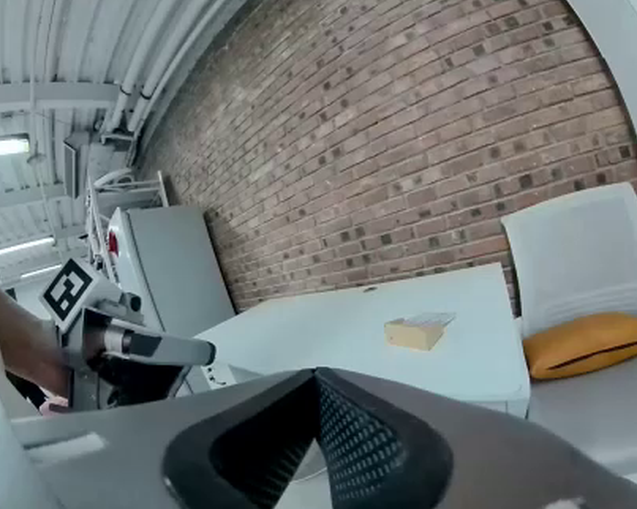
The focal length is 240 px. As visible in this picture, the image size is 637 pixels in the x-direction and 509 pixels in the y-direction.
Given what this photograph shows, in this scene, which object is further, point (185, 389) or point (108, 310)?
point (185, 389)

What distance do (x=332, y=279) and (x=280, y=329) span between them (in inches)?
15.95

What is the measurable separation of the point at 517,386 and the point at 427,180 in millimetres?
723

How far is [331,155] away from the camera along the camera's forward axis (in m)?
0.987

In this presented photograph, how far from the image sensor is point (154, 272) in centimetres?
123.1

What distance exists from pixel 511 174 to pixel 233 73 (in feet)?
5.013

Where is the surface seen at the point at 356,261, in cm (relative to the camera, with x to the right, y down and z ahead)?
(16.7, 3.1, 103.7)

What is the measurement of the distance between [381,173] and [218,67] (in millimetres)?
1329

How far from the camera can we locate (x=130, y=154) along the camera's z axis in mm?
2095

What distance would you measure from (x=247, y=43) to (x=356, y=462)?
1707 mm

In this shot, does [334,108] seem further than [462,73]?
Yes

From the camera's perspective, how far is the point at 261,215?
131.4cm

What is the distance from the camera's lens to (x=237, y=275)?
5.198ft

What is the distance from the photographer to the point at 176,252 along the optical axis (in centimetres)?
136.3

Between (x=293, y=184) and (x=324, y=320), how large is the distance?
69.0 cm

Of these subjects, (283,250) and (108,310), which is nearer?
(108,310)

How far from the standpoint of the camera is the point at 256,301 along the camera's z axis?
4.982 feet

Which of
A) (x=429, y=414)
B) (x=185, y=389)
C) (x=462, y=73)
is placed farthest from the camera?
(x=185, y=389)

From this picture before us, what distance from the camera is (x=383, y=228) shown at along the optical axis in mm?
931

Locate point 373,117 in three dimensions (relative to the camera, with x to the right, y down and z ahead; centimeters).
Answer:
(21.4, -53.1, 84.0)

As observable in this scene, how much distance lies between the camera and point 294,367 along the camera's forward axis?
50.8 centimetres

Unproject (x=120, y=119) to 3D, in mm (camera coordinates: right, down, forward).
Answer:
(-1749, -1200, 1584)

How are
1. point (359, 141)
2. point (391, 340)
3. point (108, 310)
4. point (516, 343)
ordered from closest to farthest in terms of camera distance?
point (108, 310), point (516, 343), point (391, 340), point (359, 141)
